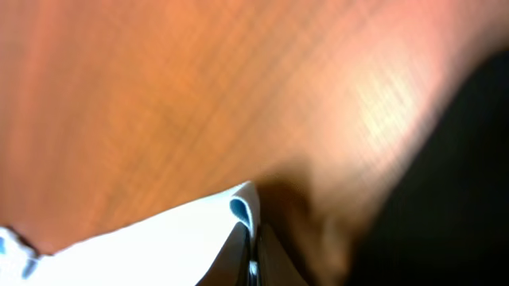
How far would my fingertips travel in a straight line to get to the black garment near [437, 241] in cm?
The black garment near [437, 241] is 6.1 cm away.

